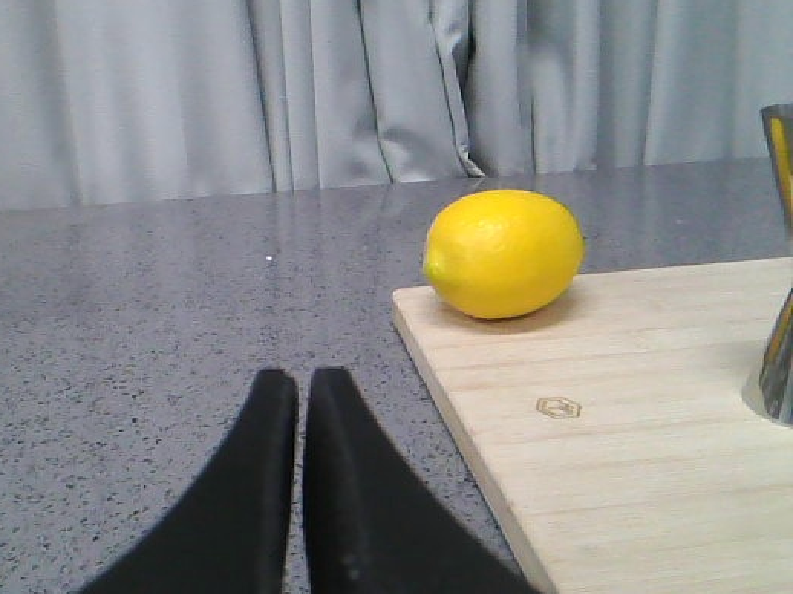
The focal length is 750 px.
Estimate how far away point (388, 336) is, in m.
0.413
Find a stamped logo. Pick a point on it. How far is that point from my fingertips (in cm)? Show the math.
Where the fingertips would meet: at (301, 422), depth ≈ 11.6 cm
Stamped logo: at (559, 407), depth ≈ 30.3 cm
Forward = object depth - fingertip depth = 30.3 - 11.6 = 18.7 cm
Right of the fingertips ≈ 10.2 cm
Down from the fingertips ≈ 4.7 cm
Total distance = √(forward² + right² + down²) = √(18.7² + 10.2² + 4.7²) = 21.8 cm
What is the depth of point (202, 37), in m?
0.702
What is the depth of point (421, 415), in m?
0.334
